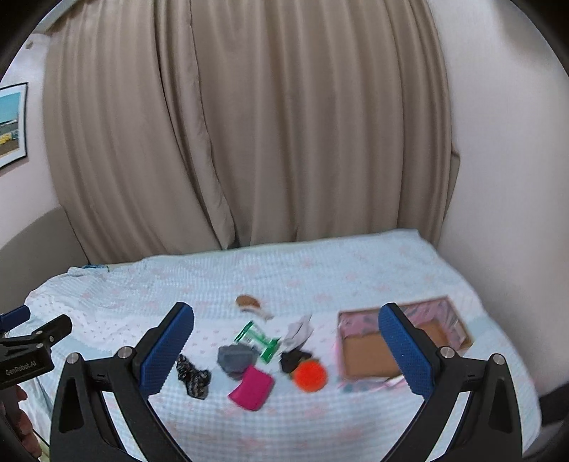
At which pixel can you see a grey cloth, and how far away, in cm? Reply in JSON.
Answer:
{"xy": [236, 358], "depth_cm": 43.0}

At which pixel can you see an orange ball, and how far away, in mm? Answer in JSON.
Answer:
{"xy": [309, 375], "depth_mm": 394}

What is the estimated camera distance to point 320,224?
94.8 cm

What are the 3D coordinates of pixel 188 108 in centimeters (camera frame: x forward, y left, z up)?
(60.5, 33.1, 46.9)

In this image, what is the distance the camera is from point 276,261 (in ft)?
2.519

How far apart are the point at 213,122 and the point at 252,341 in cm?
74.9

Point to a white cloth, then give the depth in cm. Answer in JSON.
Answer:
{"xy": [300, 330], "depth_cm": 53.7}

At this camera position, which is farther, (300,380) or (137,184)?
(137,184)

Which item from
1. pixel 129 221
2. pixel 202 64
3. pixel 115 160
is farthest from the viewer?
pixel 129 221

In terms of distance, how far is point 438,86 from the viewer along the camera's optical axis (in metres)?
0.538

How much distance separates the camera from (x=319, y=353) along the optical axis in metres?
0.476

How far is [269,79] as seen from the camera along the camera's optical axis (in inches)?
23.54

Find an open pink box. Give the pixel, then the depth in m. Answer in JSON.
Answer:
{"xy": [370, 352], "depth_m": 0.447}

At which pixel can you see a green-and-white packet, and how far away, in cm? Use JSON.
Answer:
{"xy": [257, 339], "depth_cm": 51.7}

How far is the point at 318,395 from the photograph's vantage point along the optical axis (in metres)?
0.379

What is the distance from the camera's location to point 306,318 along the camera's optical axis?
22.50 inches

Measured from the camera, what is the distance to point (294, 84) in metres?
0.645

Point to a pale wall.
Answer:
(504, 177)

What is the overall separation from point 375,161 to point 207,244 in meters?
0.796

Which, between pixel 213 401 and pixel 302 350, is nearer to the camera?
pixel 213 401

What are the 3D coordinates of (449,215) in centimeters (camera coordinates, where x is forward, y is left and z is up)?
(79.5, -77.1, 12.8)

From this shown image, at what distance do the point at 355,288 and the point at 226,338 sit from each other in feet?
1.344

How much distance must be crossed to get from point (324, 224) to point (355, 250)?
23.9 cm
